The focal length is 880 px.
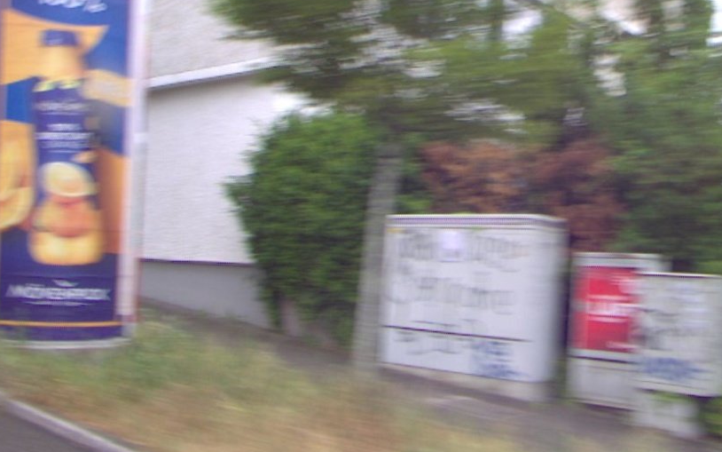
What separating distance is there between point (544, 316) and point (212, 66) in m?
6.79

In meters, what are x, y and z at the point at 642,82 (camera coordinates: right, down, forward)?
(2.75, -1.36, 8.27)

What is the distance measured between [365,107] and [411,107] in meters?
0.30

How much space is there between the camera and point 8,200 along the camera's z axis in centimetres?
833

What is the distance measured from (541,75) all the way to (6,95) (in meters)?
5.03

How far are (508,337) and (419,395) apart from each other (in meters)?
1.06

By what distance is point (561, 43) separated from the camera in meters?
5.09

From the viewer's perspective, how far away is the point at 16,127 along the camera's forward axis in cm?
834

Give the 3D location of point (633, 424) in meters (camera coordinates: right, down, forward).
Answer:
(2.47, 1.73, 7.62)

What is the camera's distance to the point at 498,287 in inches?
343

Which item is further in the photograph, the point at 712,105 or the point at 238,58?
the point at 238,58

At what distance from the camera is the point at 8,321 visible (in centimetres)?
827

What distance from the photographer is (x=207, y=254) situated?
13.3m

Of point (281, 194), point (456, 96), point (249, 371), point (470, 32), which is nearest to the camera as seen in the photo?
point (456, 96)

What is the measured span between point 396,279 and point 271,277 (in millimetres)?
2505

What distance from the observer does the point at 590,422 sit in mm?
7622

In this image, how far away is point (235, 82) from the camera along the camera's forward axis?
13.2 metres

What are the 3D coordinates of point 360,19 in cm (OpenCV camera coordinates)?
(3, -130, 593)

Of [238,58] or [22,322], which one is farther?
[238,58]

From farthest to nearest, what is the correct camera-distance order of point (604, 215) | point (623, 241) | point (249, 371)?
point (604, 215) > point (623, 241) > point (249, 371)

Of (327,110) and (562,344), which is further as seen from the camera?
(562,344)

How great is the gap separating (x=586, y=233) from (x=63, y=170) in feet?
15.8

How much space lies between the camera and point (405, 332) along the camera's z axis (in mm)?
9653
